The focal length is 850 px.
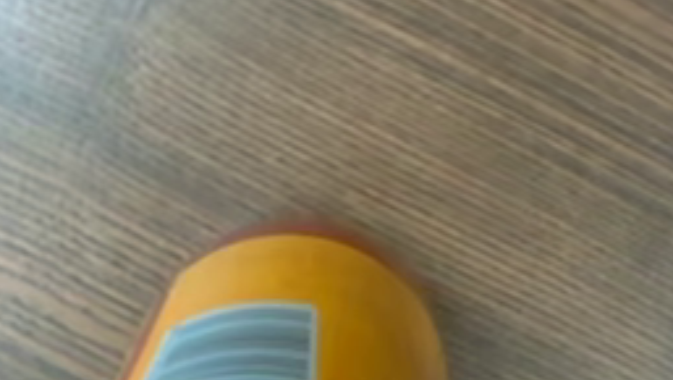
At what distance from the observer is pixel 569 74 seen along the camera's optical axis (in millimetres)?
204

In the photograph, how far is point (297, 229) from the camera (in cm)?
20.8

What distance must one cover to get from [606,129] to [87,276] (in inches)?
5.16

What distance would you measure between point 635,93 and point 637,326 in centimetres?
5.7

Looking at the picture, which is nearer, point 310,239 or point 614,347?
point 310,239

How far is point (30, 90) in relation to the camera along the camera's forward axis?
20.6 cm

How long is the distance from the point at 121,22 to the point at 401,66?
0.219ft

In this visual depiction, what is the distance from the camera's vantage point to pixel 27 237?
209 mm

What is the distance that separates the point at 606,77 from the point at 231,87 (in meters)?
0.089

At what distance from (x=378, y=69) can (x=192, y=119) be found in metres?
0.046

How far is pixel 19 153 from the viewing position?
208 millimetres

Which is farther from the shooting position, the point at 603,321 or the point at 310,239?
the point at 603,321

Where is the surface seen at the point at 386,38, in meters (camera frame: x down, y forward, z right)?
(-0.036, 0.204, 0.012)

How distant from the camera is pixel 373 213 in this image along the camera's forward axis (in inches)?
8.16

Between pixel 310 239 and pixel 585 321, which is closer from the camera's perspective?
pixel 310 239

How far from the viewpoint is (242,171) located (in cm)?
20.7

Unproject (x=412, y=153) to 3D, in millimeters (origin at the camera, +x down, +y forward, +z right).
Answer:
(-9, 206, 18)

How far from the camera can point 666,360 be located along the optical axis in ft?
0.685

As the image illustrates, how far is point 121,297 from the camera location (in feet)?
0.688

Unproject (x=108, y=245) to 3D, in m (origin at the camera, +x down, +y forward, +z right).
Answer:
(0.014, 0.209, -0.056)

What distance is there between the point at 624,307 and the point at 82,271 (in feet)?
0.441
